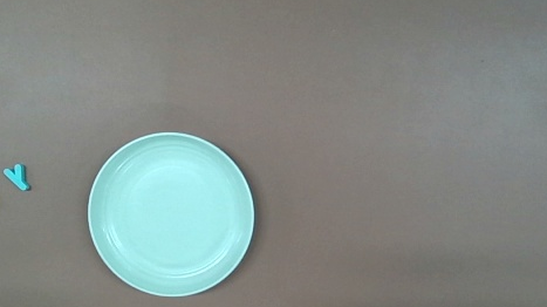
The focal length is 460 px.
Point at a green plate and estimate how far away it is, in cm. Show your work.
Position in the image: (172, 216)
Edge pixels: (88, 215), (254, 215)
Size in the image = 254 − 88 = 166 px
True size ≈ 20.0 cm
Depth = focal length × true size ÷ size in the image = 460 × 20.0 ÷ 166 = 55.4 cm
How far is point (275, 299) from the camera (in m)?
0.580
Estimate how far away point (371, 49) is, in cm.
53.7
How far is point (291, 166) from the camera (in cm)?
55.7
